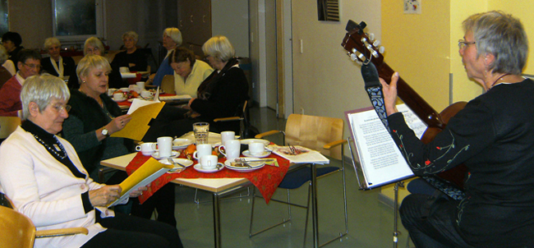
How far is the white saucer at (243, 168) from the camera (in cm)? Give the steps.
Edge pixels: (223, 163), (264, 166)
Real size ≈ 19.6 cm
Apparent size = √((264 − 223)² + (166 − 163)²) = 41 px
Focal length ≈ 460 px
Distance from the camera = focal length × real size ÷ apparent size = 460 × 19.6 ÷ 41 = 219.9 cm
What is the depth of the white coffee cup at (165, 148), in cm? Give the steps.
Edge pixels: (164, 136), (164, 158)
Real size ≈ 11.4 cm
Apparent size = 158 − 136 = 22 px
Distance from the camera = focal length × real size ÷ apparent size = 460 × 11.4 ÷ 22 = 238.4 cm
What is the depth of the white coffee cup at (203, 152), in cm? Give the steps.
Edge pixels: (193, 153), (212, 153)
Real size ≈ 9.4 cm
Apparent size = 212 − 193 = 19 px
Distance from the camera = focal length × real size ÷ apparent size = 460 × 9.4 ÷ 19 = 227.6 cm
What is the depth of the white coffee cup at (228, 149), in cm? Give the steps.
Edge pixels: (218, 149), (240, 149)
Real size ≈ 11.5 cm
Apparent size = 240 − 218 = 22 px
Distance from the camera = focal length × real size ÷ apparent size = 460 × 11.5 ÷ 22 = 240.5 cm
